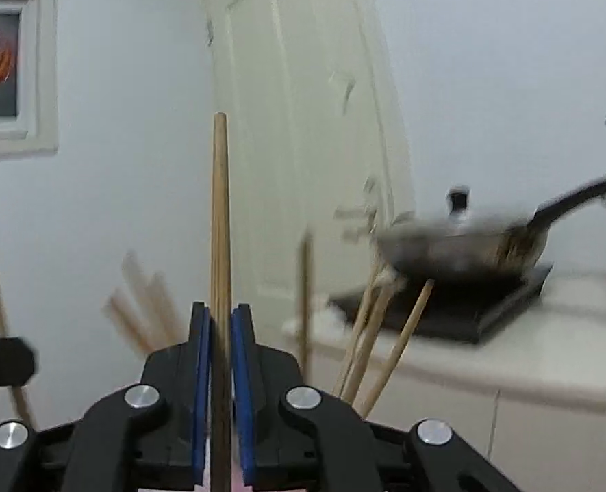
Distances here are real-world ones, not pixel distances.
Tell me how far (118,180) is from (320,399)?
164.1 cm

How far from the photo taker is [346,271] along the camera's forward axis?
125.9cm

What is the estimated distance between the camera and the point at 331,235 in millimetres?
1293

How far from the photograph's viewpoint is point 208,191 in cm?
176.4

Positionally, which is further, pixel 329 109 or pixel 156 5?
pixel 156 5

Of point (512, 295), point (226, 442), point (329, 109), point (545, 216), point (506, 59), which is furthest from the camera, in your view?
point (329, 109)

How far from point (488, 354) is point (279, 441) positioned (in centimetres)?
46.9

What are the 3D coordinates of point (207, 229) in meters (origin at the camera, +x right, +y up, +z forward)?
(-0.402, 0.069, 1.766)

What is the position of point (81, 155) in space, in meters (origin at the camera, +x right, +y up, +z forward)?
(-0.841, 0.342, 1.435)

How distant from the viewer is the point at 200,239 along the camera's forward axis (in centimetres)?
174.7

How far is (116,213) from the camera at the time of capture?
152.5 cm

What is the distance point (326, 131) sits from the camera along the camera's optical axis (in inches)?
48.94

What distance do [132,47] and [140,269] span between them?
3.105 feet

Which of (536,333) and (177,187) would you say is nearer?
(536,333)

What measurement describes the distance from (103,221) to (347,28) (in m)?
1.12

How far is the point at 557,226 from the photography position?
2.516 feet

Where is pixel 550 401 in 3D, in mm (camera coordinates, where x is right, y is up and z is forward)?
(256, -158, 355)

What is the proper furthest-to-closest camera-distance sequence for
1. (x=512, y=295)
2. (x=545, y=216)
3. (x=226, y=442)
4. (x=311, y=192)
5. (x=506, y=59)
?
(x=311, y=192) > (x=506, y=59) > (x=512, y=295) > (x=545, y=216) > (x=226, y=442)

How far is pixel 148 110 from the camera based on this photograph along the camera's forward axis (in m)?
1.60

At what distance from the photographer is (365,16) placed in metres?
1.03

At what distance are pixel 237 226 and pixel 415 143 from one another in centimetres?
89.6

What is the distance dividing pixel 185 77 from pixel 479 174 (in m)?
1.34

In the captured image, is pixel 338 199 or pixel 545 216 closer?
pixel 545 216
